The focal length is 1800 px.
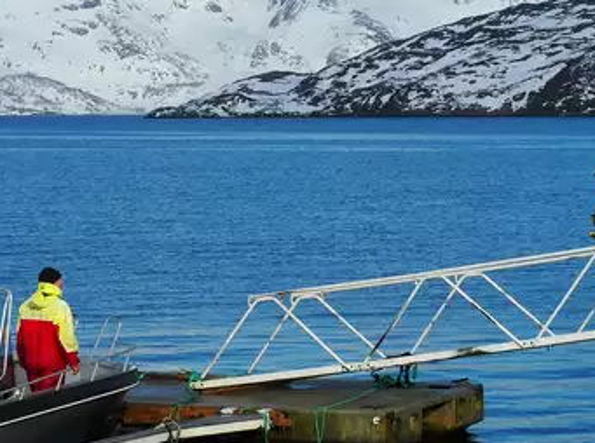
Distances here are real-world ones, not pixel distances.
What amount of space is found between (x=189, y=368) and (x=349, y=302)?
55.2 feet

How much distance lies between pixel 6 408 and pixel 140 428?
17.3ft

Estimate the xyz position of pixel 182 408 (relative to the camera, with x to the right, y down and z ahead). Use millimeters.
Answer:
(-2260, 3677, 35626)

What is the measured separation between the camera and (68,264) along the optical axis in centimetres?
7779

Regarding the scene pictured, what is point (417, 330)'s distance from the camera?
51271 mm

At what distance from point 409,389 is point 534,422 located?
277 cm

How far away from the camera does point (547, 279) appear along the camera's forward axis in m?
67.9

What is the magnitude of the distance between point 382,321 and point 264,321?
460 centimetres

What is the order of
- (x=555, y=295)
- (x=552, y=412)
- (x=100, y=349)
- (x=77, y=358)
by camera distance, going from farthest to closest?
1. (x=555, y=295)
2. (x=100, y=349)
3. (x=552, y=412)
4. (x=77, y=358)

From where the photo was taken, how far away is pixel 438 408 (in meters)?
35.8

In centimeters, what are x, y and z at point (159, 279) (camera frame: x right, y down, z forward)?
(-527, 223, 6916)

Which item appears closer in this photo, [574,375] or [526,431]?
[526,431]

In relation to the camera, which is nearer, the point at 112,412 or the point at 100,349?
the point at 112,412

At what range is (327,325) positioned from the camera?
173 ft

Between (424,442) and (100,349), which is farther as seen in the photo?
(100,349)

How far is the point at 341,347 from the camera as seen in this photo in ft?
156

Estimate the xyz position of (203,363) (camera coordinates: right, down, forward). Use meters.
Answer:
(-2.40, 3.62, 46.18)

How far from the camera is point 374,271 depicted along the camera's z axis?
73631 millimetres

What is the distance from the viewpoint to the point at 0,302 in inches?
1260

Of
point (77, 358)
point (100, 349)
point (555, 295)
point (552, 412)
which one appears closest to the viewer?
point (77, 358)

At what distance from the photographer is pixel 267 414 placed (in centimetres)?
3475

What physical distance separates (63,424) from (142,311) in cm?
2623

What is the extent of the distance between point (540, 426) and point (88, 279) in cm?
3544
